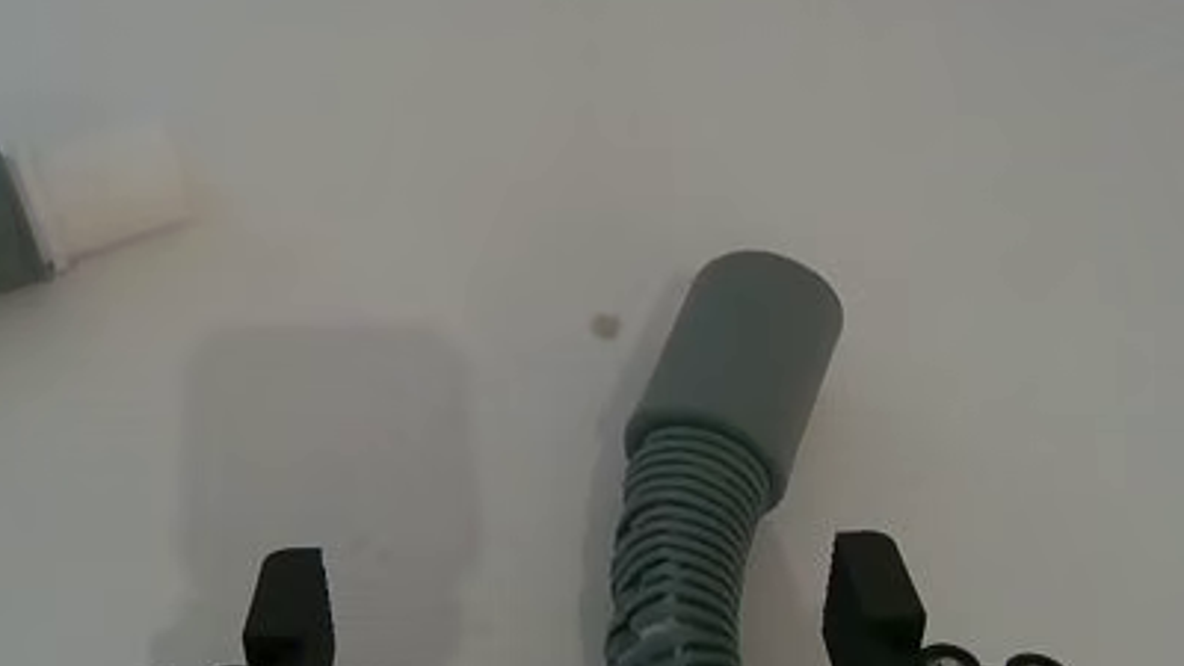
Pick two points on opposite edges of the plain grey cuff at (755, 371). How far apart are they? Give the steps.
Physical span ≈ 2.6 cm
Endpoints: (667, 334), (814, 396)
Span in pixels = √((814 − 667)² + (396 − 334)²) = 160 px
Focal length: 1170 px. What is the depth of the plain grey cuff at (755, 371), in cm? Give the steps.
Depth = focal length × physical span / span in pixels = 1170 × 2.6 / 160 = 19.0 cm
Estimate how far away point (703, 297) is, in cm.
19.7
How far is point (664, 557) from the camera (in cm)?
16.5
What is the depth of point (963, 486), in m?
0.208
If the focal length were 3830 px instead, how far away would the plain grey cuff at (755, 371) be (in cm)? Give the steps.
Depth = focal length × physical span / span in pixels = 3830 × 2.6 / 160 = 62.2 cm
